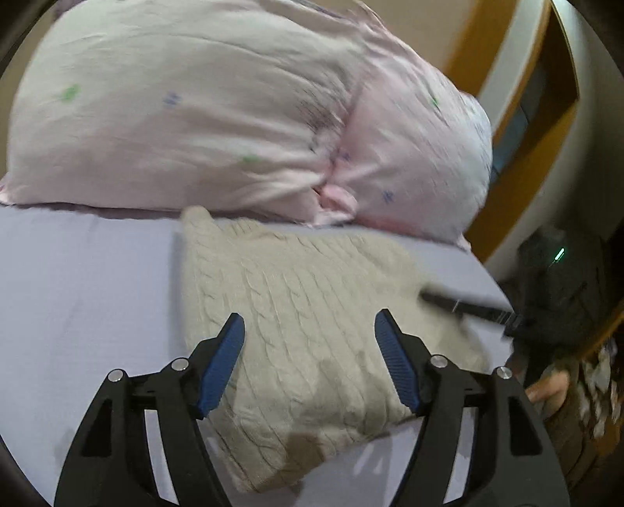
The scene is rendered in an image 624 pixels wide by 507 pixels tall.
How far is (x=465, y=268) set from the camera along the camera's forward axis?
51.6 cm

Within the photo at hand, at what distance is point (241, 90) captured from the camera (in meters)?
0.21

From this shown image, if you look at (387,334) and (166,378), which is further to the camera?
(387,334)

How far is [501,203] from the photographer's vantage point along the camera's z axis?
138.7 centimetres

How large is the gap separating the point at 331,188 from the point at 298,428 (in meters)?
0.34

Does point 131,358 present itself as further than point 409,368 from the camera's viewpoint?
Yes

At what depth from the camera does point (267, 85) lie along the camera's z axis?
0.22 metres

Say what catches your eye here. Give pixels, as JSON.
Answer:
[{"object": "pale lilac bed sheet", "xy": [85, 296]}, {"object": "beige cable-knit sweater", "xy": [296, 312]}]

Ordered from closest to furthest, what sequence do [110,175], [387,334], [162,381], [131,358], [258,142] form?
[162,381], [387,334], [131,358], [110,175], [258,142]

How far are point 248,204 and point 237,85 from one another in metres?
0.15

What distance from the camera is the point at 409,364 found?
0.250 ft

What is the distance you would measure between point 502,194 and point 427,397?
2016 mm

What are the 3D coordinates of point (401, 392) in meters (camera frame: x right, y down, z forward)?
(0.034, 0.049, 0.075)

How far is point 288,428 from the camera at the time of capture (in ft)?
0.37

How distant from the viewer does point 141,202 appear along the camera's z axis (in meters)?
0.23

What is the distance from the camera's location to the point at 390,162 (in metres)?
0.36

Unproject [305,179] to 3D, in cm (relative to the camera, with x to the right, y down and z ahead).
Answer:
(-0.5, -11.3, 32.7)

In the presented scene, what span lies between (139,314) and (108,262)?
76 millimetres
